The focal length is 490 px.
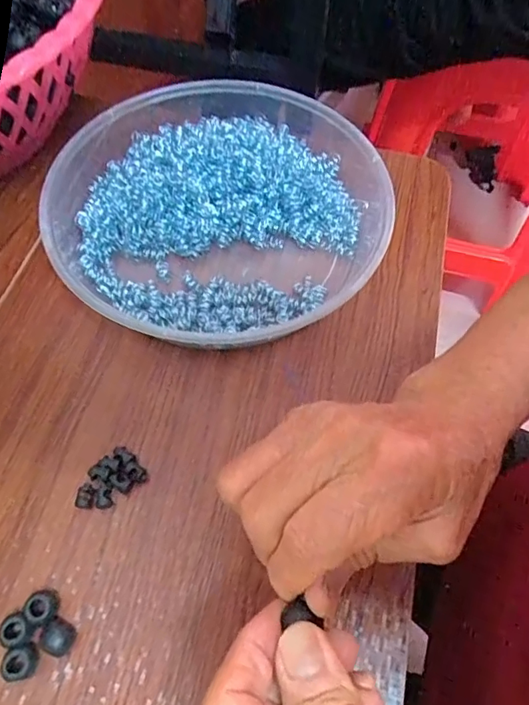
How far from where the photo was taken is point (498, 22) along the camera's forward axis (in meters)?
0.557

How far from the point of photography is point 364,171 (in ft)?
1.151

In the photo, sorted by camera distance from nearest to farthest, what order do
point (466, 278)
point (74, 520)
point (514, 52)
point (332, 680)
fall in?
point (332, 680)
point (74, 520)
point (514, 52)
point (466, 278)

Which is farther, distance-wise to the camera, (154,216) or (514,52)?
(514,52)

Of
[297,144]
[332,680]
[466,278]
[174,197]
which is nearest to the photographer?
[332,680]

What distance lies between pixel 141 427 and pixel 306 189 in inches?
7.84

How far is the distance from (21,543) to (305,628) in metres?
0.173

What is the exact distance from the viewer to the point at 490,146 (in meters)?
1.175

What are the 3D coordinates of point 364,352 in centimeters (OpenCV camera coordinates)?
(6.4, 0.0, 31.8)

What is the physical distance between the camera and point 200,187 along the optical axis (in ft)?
1.121

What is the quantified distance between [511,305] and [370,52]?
0.560 metres

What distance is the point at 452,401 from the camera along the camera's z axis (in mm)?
210

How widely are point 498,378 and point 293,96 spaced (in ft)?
0.885

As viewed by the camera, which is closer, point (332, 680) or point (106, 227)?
point (332, 680)

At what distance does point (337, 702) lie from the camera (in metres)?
0.160

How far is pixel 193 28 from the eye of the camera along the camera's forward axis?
0.529 metres

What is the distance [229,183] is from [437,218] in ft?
0.516

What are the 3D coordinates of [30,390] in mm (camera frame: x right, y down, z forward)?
(-145, 23, 303)

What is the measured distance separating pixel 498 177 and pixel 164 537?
4.134 ft

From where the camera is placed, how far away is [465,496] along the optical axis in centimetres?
17.2

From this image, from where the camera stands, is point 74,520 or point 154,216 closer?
point 74,520

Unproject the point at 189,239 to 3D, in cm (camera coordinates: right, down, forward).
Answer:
(-5.2, -8.0, 34.5)

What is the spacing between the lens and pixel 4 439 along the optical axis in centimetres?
28.9
